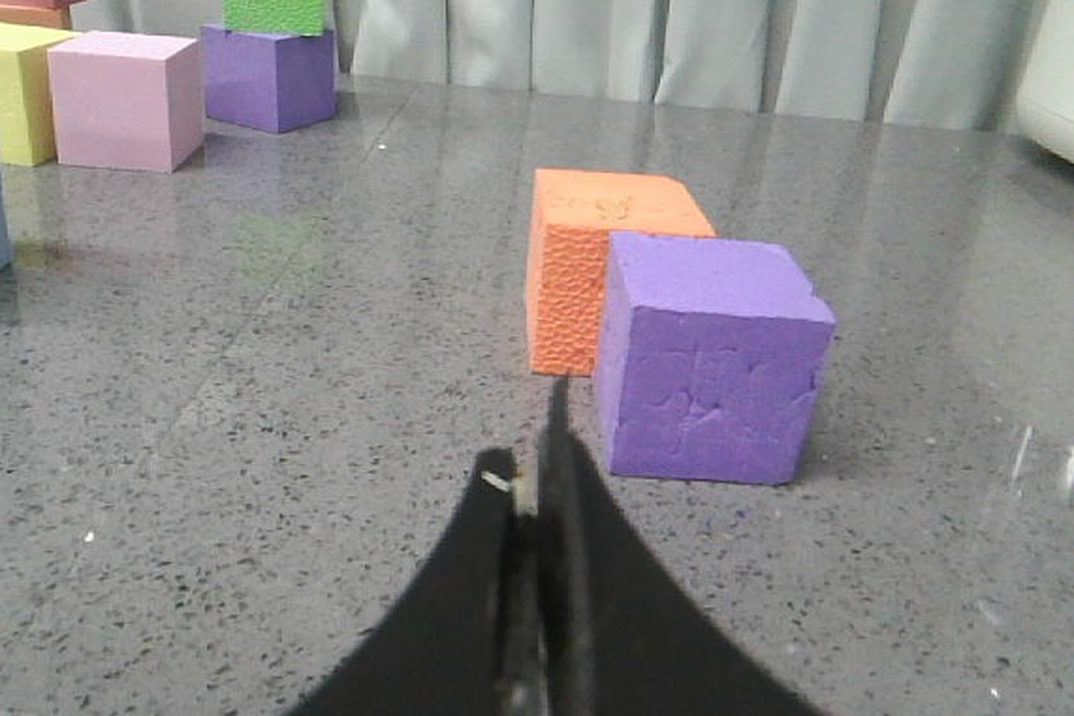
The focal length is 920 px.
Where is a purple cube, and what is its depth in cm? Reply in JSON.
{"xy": [717, 329], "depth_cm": 26.5}
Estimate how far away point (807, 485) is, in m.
0.29
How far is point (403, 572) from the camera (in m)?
0.24
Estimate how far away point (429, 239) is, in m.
0.45
